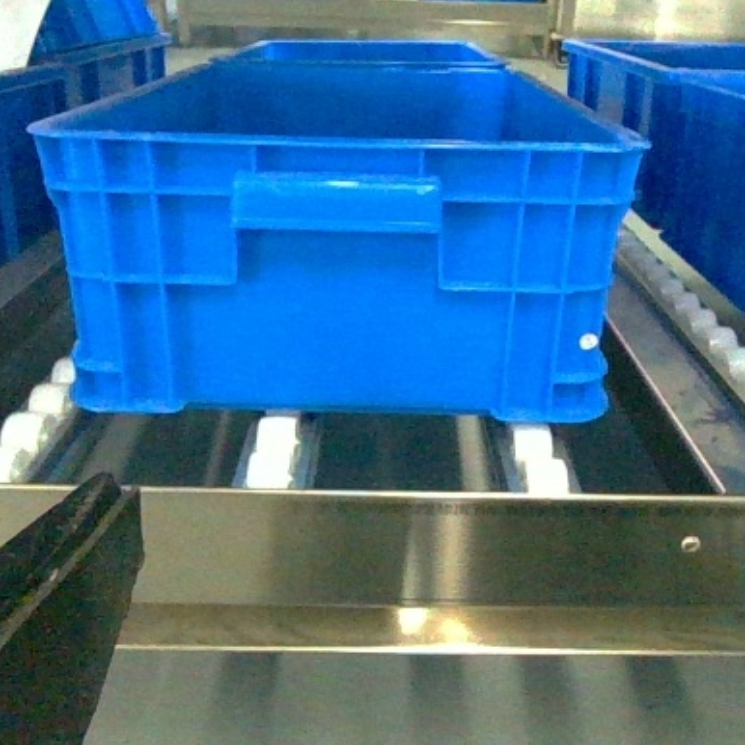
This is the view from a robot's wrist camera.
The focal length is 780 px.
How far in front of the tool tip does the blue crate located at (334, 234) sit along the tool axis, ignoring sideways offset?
approximately 0.289m
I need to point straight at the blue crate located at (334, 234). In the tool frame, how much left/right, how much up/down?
left by 0.037m and down by 0.106m
